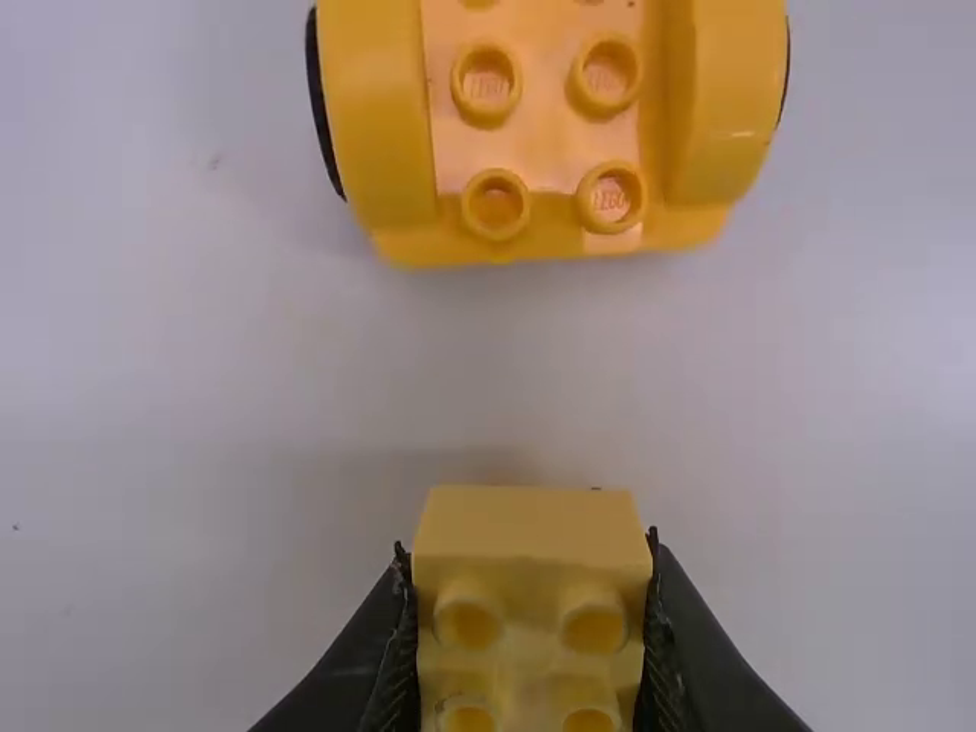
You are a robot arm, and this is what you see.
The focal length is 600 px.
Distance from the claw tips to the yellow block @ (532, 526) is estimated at 0.016 metres.
